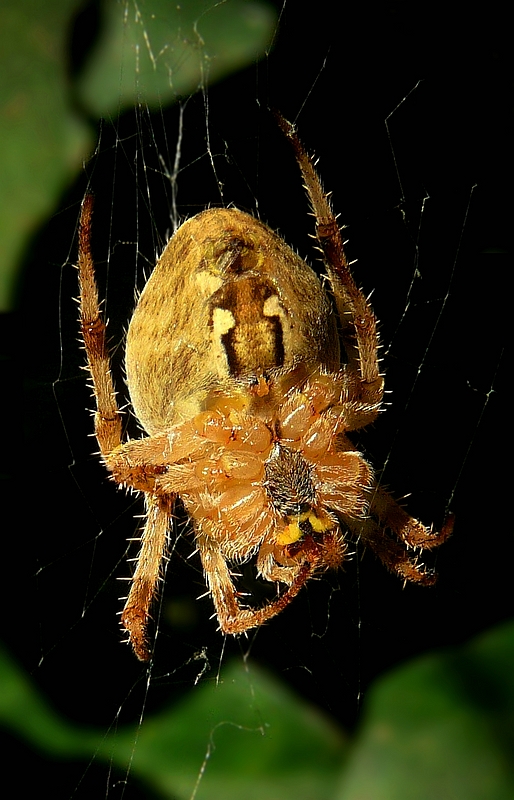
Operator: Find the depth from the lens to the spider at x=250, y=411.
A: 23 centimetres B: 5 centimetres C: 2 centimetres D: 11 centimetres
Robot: B: 5 centimetres
